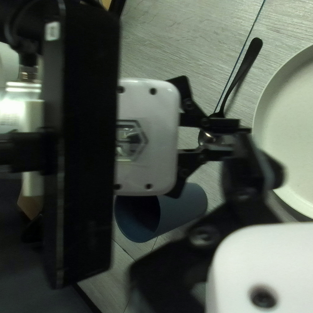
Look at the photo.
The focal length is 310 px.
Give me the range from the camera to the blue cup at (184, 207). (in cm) It's about 47.6 cm away.
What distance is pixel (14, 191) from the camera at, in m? Its depth is about 1.019 m.
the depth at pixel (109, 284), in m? Roughly 0.691 m from the viewpoint.
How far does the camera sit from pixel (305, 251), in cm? That's 7.2 cm.
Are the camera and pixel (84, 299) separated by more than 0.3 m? Yes.
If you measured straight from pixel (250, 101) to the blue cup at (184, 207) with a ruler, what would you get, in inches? I'd say 7.9 in.
